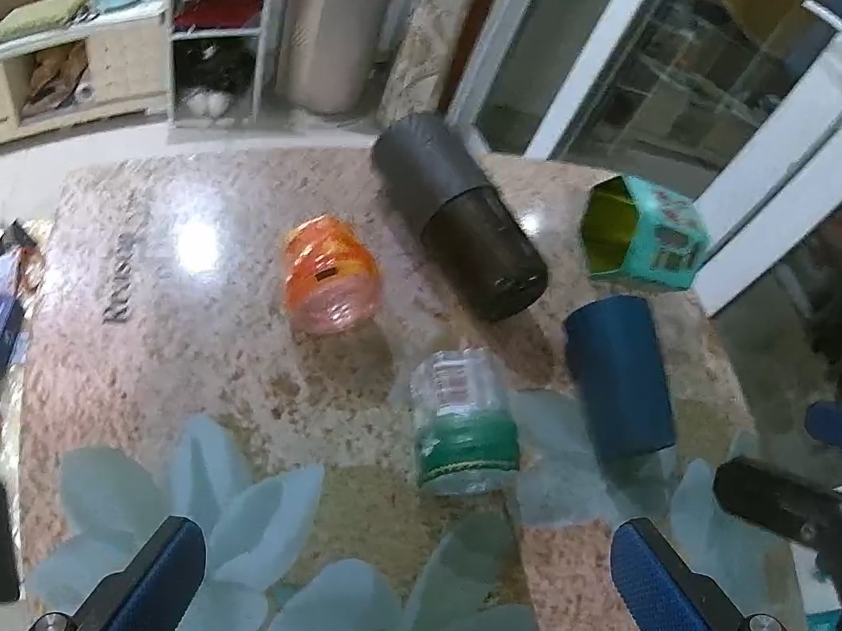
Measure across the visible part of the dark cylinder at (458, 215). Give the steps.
True size ≈ 6.9 cm
Edges: (419, 243), (498, 189)
Size in pixels = √((498 − 419)² + (243 − 189)²) = 96 px
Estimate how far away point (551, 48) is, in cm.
125.7
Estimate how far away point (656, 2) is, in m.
0.70
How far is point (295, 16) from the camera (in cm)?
113.9
